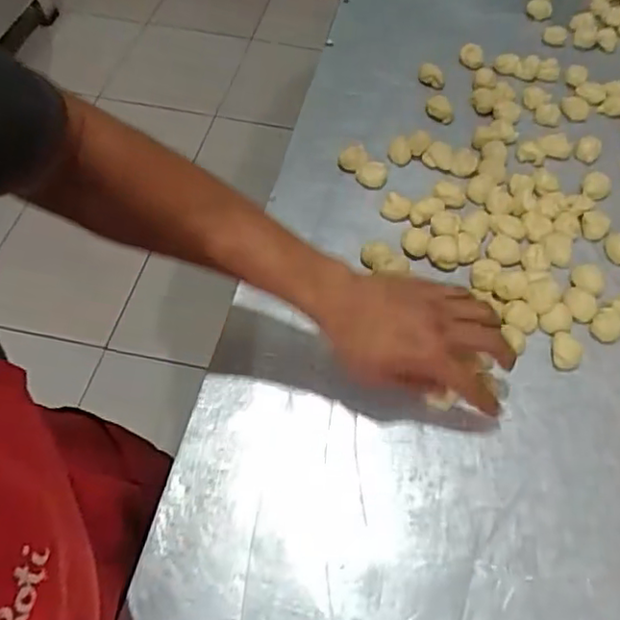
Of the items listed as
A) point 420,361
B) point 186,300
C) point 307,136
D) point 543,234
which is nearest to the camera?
point 420,361

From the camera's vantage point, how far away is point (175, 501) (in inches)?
21.99

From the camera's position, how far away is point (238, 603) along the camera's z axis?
0.52 metres

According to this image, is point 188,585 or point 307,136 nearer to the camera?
point 188,585

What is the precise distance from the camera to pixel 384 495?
55.4 centimetres

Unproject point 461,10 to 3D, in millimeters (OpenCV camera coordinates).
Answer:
(230, -453, 820)

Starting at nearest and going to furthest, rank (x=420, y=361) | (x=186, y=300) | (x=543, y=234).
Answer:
(x=420, y=361) < (x=543, y=234) < (x=186, y=300)

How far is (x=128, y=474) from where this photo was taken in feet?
1.95

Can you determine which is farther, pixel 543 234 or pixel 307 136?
pixel 307 136

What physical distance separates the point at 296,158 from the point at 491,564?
17.61 inches

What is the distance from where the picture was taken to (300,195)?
0.68 meters

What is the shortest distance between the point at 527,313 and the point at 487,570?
0.23 metres

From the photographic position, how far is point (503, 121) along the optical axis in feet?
2.39

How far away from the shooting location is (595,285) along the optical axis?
0.60 metres

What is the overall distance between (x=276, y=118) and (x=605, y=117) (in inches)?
50.04

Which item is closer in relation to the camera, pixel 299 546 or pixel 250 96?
pixel 299 546

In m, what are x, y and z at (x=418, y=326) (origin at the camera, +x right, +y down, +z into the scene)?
(0.090, 0.010, 0.491)

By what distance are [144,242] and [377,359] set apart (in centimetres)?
20.4

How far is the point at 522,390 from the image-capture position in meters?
0.57

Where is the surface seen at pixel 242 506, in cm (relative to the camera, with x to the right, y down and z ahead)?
(-5.4, 15.8, 55.7)

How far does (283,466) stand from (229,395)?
0.261ft

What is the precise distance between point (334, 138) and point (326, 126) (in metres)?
0.02

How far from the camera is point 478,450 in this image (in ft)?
1.83
